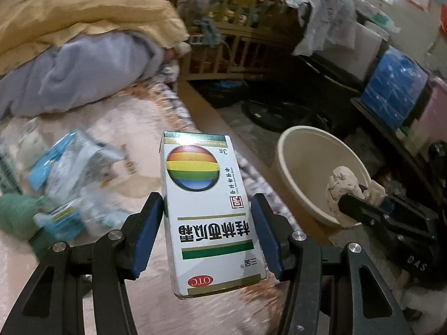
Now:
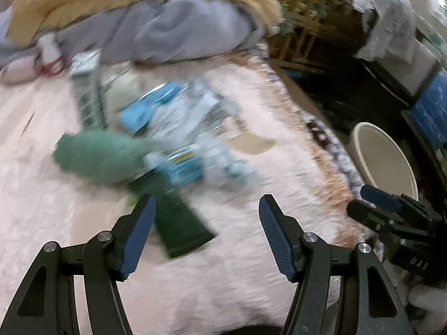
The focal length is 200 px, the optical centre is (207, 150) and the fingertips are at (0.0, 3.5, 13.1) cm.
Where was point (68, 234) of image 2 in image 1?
[6, 282]
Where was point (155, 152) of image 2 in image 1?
[41, 213]
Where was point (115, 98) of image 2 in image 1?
[24, 157]
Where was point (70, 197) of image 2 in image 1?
[3, 251]
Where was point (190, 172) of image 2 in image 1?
[72, 227]
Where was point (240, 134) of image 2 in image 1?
[130, 177]
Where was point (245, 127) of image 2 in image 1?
[134, 169]
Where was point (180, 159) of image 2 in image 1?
[59, 217]
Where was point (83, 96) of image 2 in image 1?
out of view
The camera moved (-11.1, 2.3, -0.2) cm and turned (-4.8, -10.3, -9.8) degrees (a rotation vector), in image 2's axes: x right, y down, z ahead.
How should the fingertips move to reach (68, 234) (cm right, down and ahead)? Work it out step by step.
Match in image 1: (6, 282)
Lens distortion: too large to triangulate
Estimated depth ≈ 16.7 cm
Right of the camera ≈ -15.4 cm
Down from the camera ≈ 9.4 cm
From the fingertips = (right, down, depth) − fingertips = (-15.4, 9.4, 16.7) − (0.0, 3.5, 13.1) = (-15.4, 5.9, 3.6) cm
Is that point where the fingertips would close? no
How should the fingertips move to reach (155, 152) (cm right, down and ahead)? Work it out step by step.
Match in image 1: (41, 213)
Lens distortion: too large to triangulate
Estimated depth ≈ 19.2 cm
Right of the camera = (x − centre x) × depth / focal length = (155 − 207) × 19.2 / 200 = -5.0 cm
Down from the camera = (y − centre y) × depth / focal length = (152 − 150) × 19.2 / 200 = 0.2 cm
From the fingertips = (right, down, depth) − fingertips = (-5.0, 0.2, 19.2) − (0.0, 3.5, 13.1) = (-5.0, -3.3, 6.1) cm
Is that point where the fingertips would close? no
